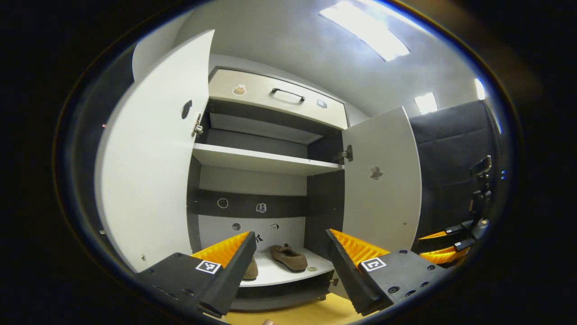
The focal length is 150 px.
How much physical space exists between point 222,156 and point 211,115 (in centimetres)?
20.1

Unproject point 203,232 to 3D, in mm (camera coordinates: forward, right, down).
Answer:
(468, -350, 313)

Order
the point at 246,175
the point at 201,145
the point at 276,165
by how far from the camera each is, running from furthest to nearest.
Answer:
the point at 246,175, the point at 276,165, the point at 201,145

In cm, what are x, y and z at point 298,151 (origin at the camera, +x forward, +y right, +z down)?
(70.3, 5.0, -8.4)

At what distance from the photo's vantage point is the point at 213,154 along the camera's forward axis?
0.355 metres

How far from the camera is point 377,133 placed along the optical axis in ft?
1.141

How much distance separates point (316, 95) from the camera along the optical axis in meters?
0.476

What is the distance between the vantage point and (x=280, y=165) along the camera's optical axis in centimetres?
47.1

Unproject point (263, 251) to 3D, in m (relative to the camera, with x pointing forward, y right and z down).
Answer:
(0.542, -0.109, 0.437)

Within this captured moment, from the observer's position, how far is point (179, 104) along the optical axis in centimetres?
15.3

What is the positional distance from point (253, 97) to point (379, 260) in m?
0.466

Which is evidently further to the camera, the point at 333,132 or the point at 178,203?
the point at 333,132

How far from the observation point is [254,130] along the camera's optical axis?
22.79 inches

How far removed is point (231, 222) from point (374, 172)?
563 mm

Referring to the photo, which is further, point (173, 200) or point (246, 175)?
point (246, 175)

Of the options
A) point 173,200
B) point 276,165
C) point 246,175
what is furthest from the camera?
point 246,175

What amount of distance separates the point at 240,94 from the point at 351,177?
450 millimetres

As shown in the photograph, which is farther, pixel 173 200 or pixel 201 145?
pixel 201 145

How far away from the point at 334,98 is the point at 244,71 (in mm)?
374

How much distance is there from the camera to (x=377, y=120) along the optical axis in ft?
1.133

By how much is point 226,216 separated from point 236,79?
0.581 m

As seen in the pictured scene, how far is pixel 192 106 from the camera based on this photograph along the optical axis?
0.216 m

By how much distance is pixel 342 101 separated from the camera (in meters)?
0.532
